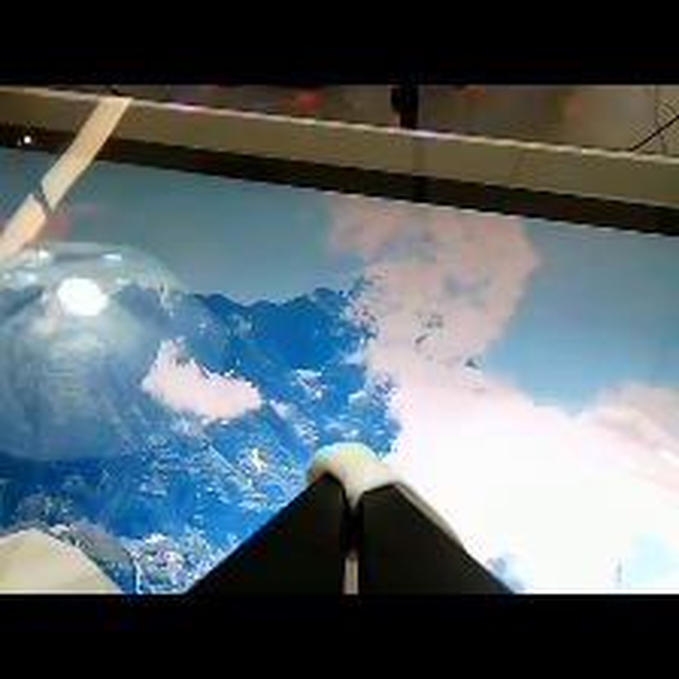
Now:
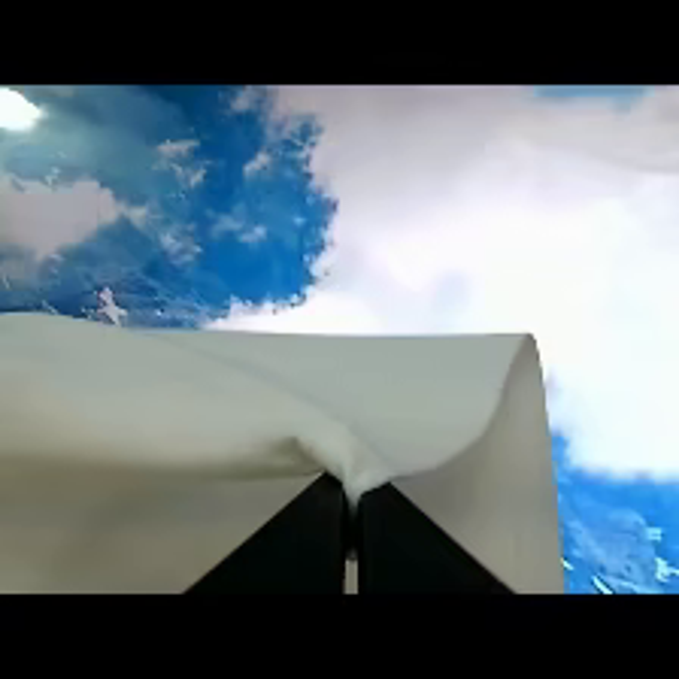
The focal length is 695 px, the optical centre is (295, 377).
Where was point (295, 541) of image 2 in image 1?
on the gripper
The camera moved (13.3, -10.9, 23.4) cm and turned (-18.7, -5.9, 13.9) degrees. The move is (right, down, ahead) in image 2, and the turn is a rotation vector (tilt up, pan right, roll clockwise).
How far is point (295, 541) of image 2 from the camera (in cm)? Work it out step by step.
Same point in image 1: it moves with the camera, so can't triangulate
Depth by eye: about 12.0 cm
